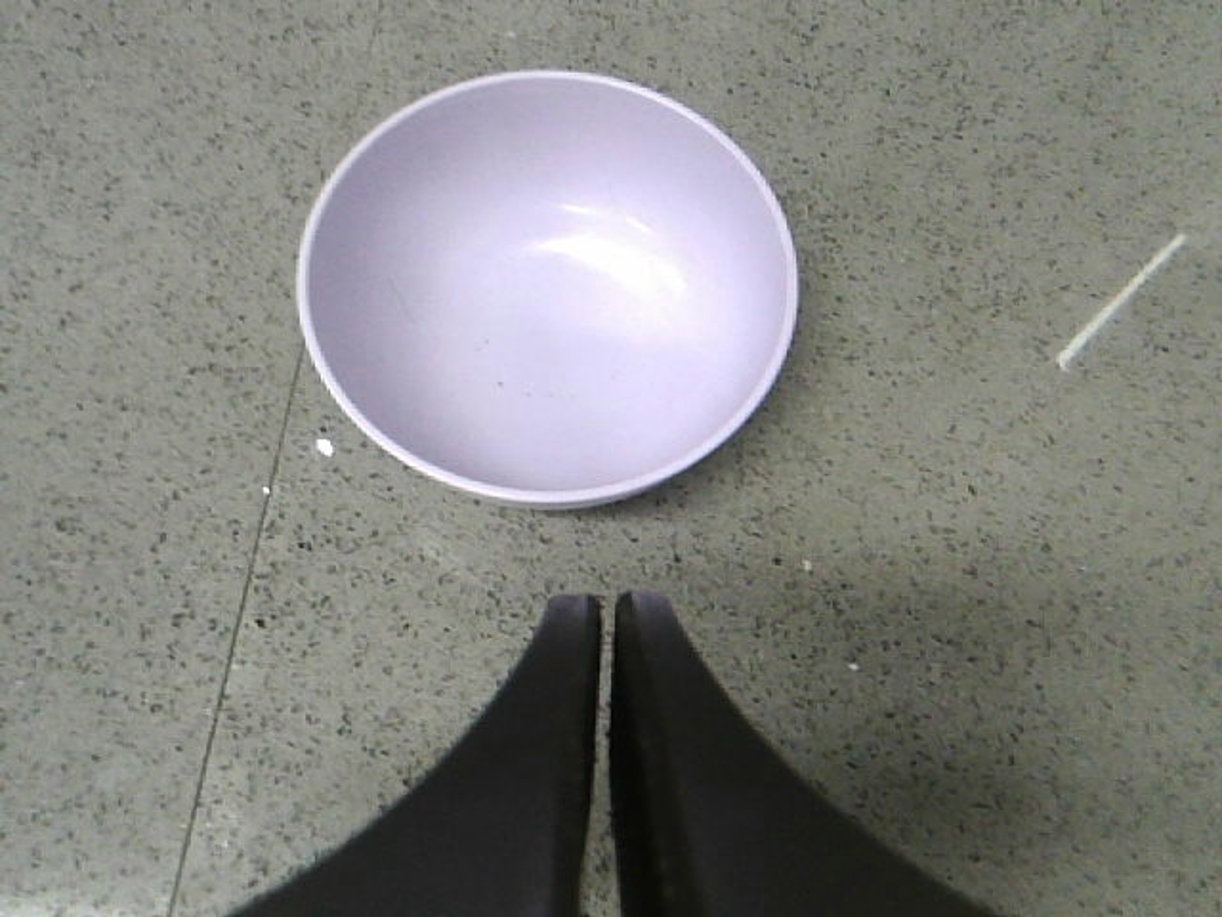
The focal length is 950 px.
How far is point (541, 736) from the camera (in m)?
0.083
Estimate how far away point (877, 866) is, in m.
0.065
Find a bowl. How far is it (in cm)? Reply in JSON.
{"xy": [548, 266], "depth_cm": 30.4}
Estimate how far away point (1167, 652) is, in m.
0.281
